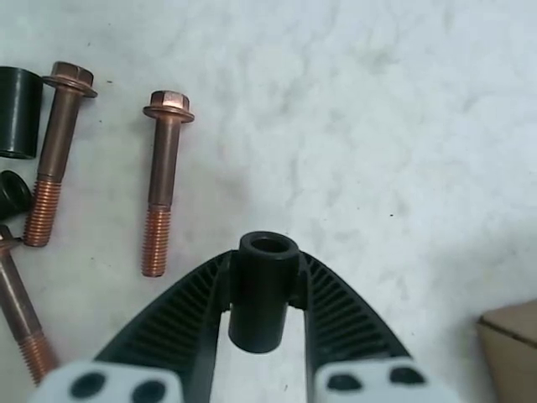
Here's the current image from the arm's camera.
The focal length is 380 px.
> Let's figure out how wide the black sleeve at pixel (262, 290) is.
around 2.0 centimeters
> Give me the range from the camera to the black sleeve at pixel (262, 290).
around 11.8 centimeters
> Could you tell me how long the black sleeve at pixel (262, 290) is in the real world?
around 4.0 centimeters
